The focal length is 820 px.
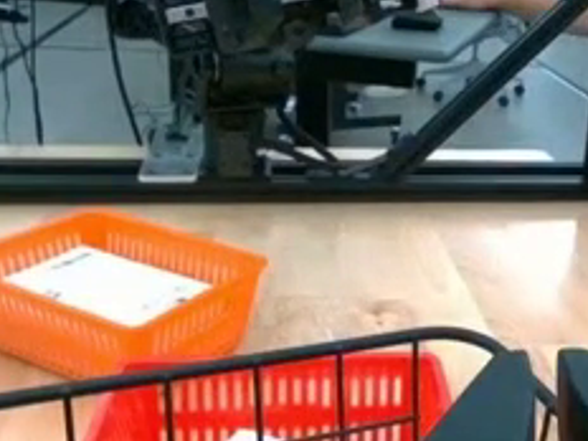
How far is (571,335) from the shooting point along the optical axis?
20.99 inches

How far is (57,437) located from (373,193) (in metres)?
0.41

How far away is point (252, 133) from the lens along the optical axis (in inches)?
30.46

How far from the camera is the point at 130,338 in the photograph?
44.7cm

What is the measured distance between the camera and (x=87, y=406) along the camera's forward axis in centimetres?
47.5

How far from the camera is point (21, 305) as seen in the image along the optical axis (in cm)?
49.5

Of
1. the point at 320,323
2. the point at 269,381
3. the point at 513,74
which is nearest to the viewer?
the point at 269,381

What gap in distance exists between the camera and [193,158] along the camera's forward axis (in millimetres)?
808

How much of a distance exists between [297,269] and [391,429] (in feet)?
0.84

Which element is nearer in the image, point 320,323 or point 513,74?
point 320,323

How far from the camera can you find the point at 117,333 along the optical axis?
44.9cm

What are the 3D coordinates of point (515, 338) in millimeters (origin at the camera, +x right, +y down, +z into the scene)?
(148, 79, 531)

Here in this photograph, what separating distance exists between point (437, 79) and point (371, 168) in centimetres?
56.0

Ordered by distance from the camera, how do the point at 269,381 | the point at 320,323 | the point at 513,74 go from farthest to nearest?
the point at 513,74 > the point at 320,323 > the point at 269,381

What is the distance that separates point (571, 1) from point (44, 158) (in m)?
0.52

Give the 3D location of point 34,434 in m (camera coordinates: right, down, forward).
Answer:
(-0.129, 0.110, 0.452)

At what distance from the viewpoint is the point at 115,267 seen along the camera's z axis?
570 millimetres

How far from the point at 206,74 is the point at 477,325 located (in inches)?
13.07

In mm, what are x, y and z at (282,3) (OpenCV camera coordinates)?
(-5, -142, 552)

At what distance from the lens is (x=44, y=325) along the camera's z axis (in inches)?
19.32

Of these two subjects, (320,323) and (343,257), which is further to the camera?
(343,257)

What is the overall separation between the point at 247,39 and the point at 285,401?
0.28 metres
